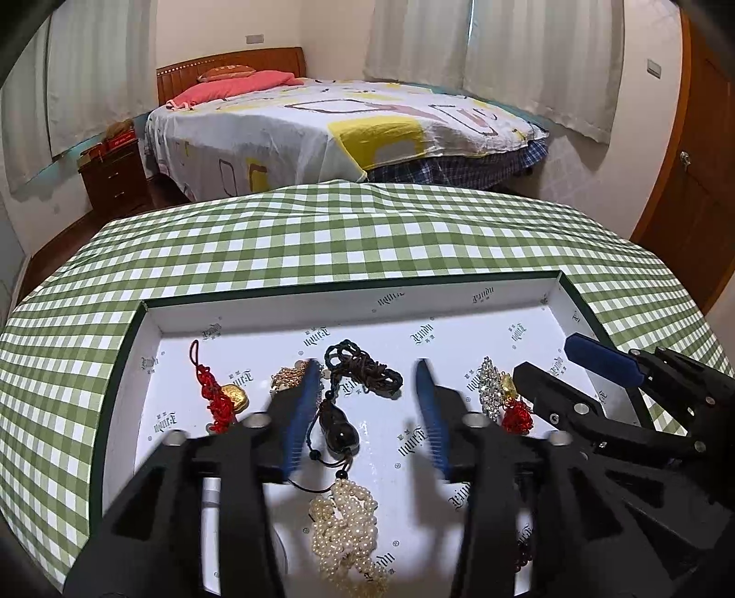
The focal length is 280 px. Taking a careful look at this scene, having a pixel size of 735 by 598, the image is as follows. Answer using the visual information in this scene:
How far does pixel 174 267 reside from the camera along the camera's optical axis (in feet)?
0.751

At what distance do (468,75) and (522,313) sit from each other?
1.719 metres

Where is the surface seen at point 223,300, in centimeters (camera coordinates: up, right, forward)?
(-0.3, -9.3, 16.5)

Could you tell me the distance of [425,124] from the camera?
486mm

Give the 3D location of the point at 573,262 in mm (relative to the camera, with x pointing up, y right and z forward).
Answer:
(41, 246, 271)

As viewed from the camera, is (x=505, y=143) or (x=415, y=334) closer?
(x=415, y=334)

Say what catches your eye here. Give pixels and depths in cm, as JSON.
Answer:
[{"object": "dark gourd-shaped pendant", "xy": [340, 428], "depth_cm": 13.0}, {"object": "green-and-white checked cloth", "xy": [367, 239], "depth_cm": 25.9}, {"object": "shallow white-lined tray", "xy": [349, 306], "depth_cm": 18.5}, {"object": "gold ingot charm", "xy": [220, 396], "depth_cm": 13.8}]

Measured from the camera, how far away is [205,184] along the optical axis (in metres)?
0.788

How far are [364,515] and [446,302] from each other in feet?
0.483

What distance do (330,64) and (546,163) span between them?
191.6cm

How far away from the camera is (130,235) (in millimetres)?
310

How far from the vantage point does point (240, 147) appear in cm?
52.6

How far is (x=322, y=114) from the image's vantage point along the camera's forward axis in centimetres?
45.1

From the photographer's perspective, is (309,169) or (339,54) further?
(339,54)

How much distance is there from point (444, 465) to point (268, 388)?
0.120 m

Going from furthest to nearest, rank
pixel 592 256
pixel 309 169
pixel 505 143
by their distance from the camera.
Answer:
pixel 505 143, pixel 309 169, pixel 592 256

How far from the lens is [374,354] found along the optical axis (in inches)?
6.99

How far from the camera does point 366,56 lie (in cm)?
151.1
